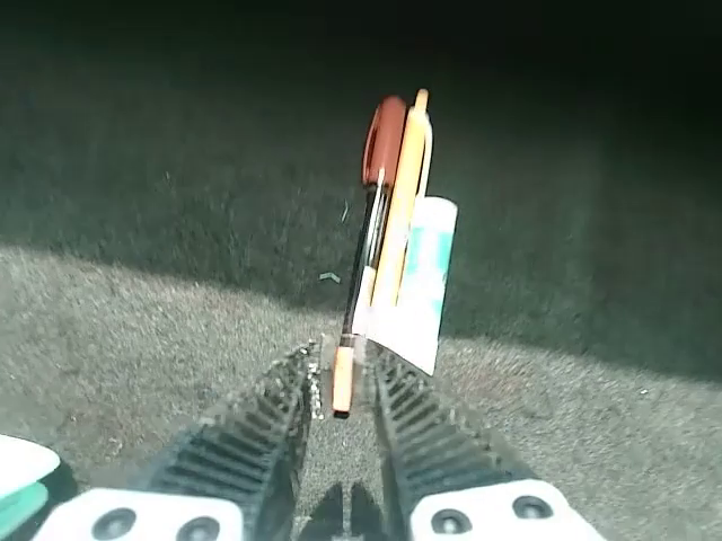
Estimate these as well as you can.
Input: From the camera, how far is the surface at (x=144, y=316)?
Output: 234 mm
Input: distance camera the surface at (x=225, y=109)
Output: 256 mm
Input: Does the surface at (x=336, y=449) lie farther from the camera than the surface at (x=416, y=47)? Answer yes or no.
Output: No
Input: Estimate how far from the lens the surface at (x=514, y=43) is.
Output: 269 mm
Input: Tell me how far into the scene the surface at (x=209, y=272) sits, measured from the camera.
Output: 237 mm
